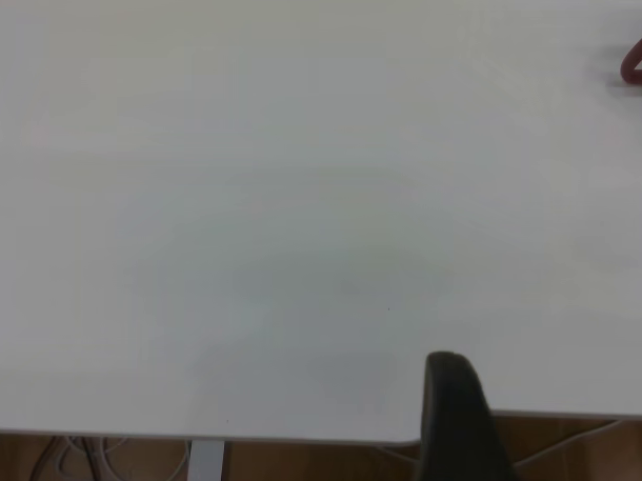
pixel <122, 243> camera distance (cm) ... 52.0
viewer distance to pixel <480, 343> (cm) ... 48.0
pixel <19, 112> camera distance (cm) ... 57.7
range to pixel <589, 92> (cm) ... 58.0
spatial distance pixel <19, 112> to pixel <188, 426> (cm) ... 32.2
